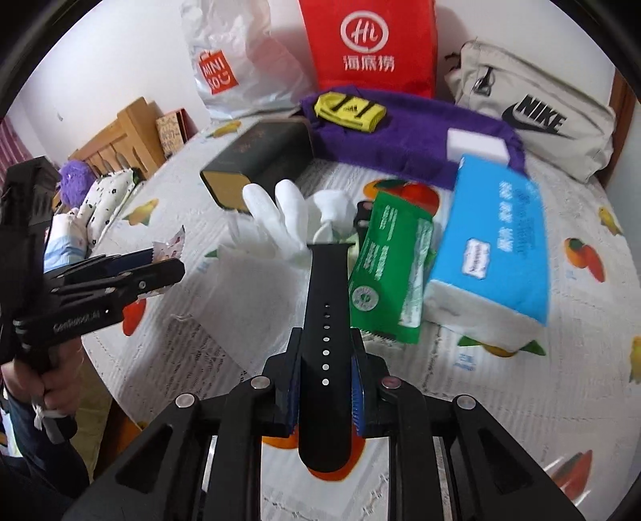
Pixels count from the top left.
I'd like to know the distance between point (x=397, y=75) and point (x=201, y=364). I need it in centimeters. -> I'd say 49.9 centimeters.
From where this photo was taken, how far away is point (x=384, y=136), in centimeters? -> 30.5 centimeters.
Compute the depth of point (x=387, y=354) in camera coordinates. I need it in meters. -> Estimated at 0.163 meters.
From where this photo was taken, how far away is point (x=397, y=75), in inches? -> Roughly 12.4 inches.
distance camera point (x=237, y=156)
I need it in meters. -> I'd say 0.222 meters.
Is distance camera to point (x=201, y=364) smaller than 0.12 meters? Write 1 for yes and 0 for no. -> 0
